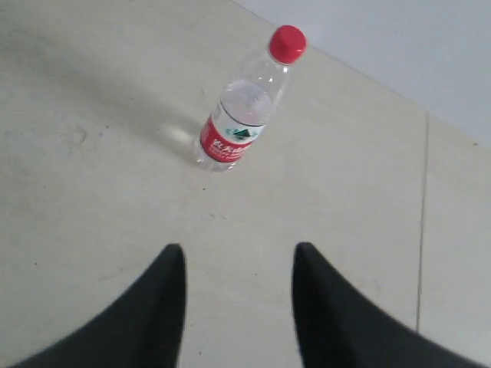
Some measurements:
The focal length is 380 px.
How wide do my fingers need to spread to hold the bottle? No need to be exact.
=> 0.06 meters.
